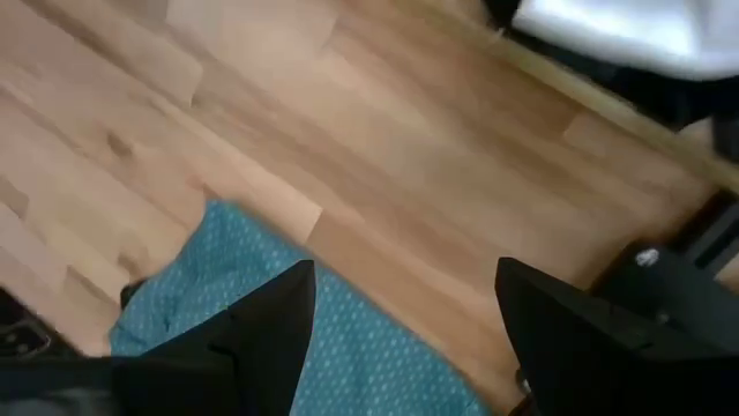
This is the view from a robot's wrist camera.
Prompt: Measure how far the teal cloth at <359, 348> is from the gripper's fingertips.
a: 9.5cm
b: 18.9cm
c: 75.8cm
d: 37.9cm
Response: b

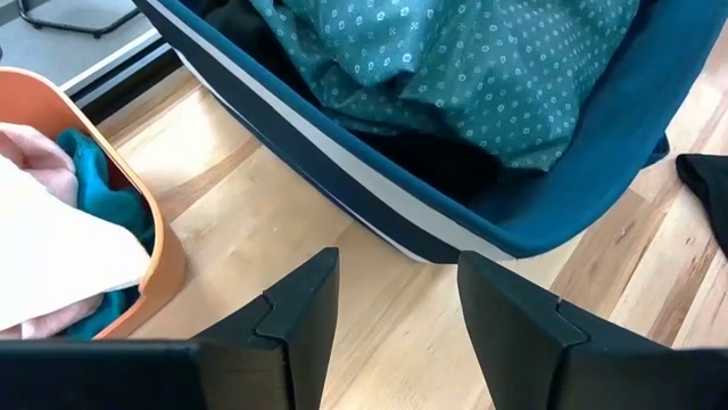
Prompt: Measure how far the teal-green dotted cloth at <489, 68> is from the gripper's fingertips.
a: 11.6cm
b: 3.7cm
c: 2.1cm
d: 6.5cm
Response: a

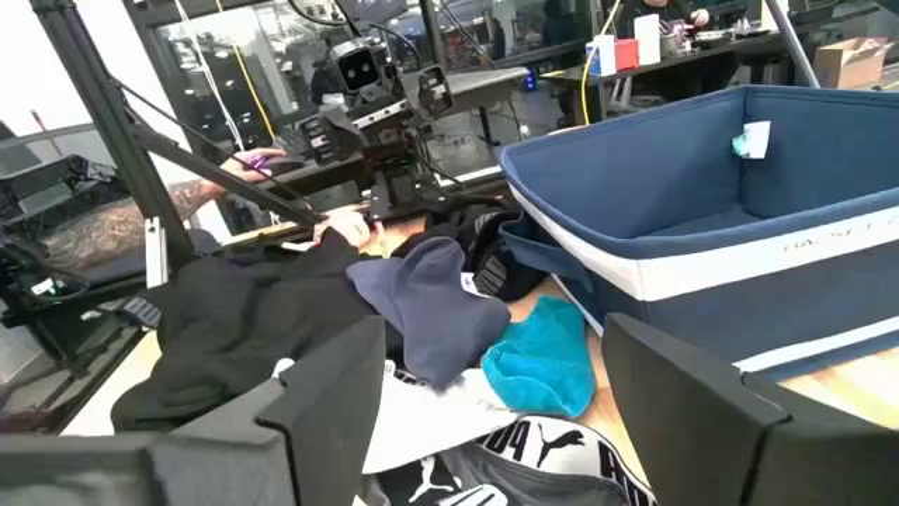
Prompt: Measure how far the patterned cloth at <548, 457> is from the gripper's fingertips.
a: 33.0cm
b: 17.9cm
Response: b

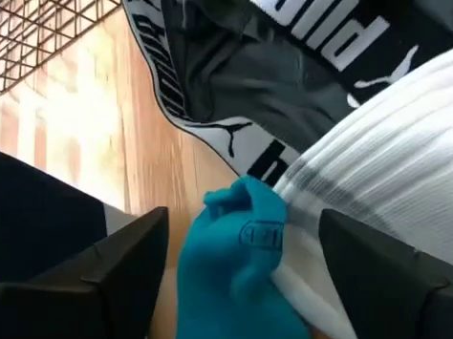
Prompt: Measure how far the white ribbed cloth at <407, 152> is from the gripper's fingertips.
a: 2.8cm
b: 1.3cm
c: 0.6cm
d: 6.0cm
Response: d

